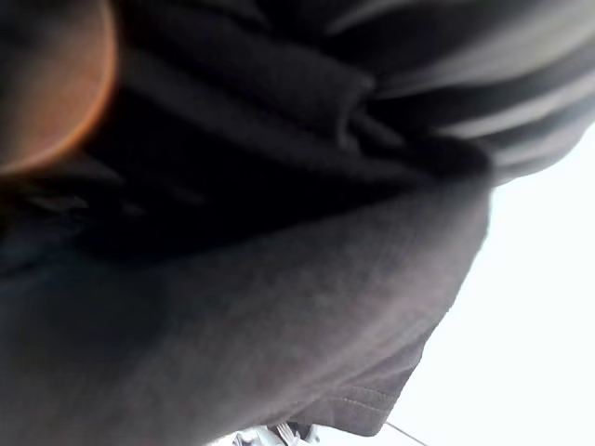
Operator: What is the true 3D distance from the point at (261, 21) to the point at (285, 107) in millimeters? Tell me briefly.
Robot: About 17 mm, straight-line.
Operator: Taking depth into account, what's the distance between the point at (105, 58) and the point at (206, 29) in millimeters? Tell me briefly.
Robot: ~24 mm
Operator: i need the depth for the point at (285, 107)
(in millimeters) Tell me briefly.
Robot: 71 mm from the camera.
Operator: Tell me the distance from the viewpoint to the point at (206, 29). (in millimeters) Answer in a sentence.
Robot: The point at (206, 29) sits about 62 mm away.
Operator: How far does the camera sit from the point at (442, 94) in millimeters? Answer in a sentence.
Robot: That's 76 mm.
Operator: How far does the point at (506, 56) lie from the point of view of this shot in millimeters? Answer in a sentence.
Robot: The camera is 70 mm from the point at (506, 56).
Operator: i need the depth for the point at (261, 21)
(in millimeters) Tell me briefly.
Robot: 63 mm from the camera.
